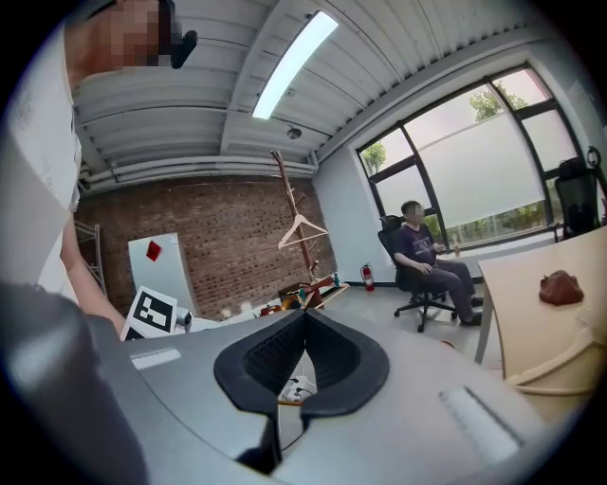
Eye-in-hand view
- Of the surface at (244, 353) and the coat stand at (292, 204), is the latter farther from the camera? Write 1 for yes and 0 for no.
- 1
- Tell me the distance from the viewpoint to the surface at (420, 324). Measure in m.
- 1.057 meters.
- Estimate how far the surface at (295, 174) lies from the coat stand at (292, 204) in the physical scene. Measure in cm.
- 226.5 centimeters.
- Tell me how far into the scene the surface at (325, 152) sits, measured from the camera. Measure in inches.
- 101.4 inches.
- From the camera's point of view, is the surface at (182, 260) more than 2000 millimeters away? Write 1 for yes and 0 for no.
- 0
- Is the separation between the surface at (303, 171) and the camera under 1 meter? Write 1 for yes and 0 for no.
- 0
